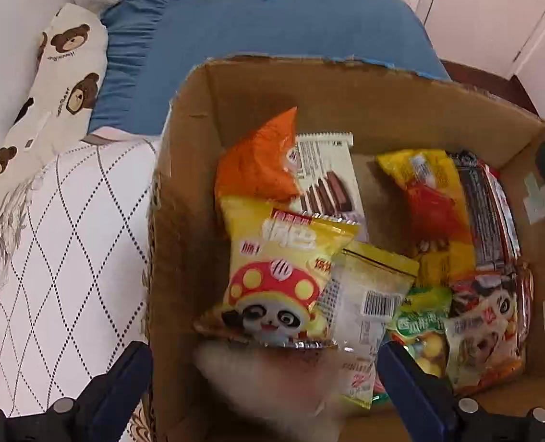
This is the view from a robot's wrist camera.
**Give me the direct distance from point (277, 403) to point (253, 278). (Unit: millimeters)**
72 mm.

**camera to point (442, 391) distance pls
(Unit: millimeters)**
65 mm.

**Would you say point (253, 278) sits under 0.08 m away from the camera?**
No.

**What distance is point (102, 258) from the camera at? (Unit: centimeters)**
22.2 cm.

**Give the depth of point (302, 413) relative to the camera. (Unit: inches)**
5.3 in.

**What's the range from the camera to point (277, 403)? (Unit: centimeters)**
13.6 cm.

